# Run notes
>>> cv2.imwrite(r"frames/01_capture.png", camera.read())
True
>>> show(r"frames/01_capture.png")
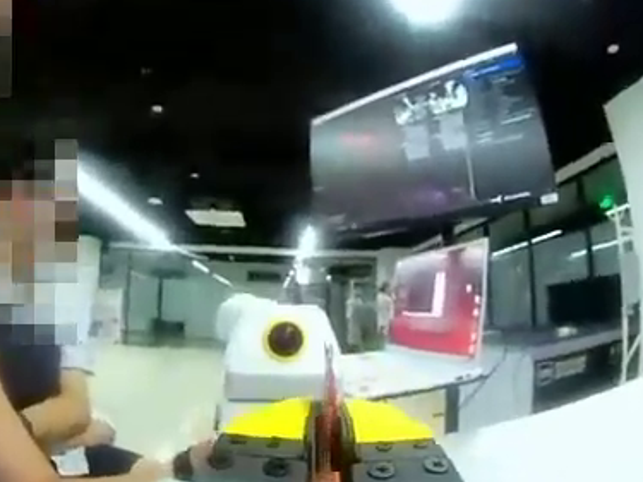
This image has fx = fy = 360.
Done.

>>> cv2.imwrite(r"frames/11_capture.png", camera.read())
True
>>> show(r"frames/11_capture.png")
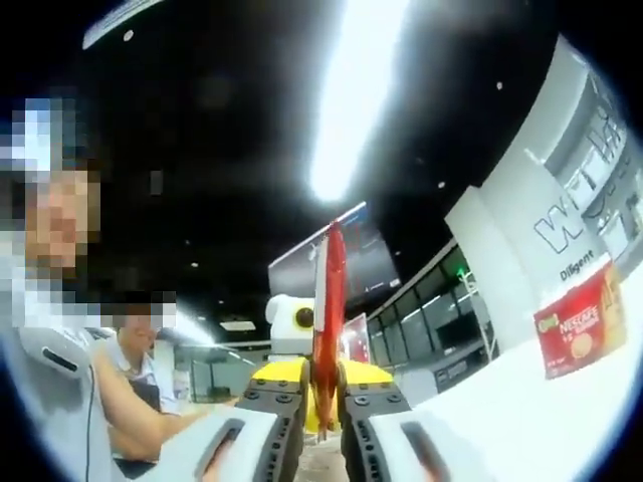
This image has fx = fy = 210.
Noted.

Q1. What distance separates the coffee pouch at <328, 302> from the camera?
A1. 0.09 meters.

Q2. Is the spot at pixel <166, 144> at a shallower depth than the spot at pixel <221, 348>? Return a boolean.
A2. True

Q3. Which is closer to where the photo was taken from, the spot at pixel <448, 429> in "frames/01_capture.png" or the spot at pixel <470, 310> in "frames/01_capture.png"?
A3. The spot at pixel <470, 310> in "frames/01_capture.png".

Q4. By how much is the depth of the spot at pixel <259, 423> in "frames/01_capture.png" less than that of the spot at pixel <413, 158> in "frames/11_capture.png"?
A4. 1.85 meters.

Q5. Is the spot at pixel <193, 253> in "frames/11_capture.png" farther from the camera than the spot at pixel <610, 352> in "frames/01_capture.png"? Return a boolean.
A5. True

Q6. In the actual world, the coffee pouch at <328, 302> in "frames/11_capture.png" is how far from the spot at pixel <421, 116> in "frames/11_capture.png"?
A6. 2.24 meters.

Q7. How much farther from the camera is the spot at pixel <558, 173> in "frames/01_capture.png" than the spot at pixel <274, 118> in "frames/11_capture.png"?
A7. 1.93 meters.

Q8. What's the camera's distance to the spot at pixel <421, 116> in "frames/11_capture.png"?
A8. 1.54 meters.

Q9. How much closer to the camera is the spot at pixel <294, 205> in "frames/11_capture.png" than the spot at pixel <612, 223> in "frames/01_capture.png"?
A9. 0.41 meters.

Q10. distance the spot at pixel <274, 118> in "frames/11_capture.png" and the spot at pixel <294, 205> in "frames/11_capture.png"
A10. 1.01 meters.

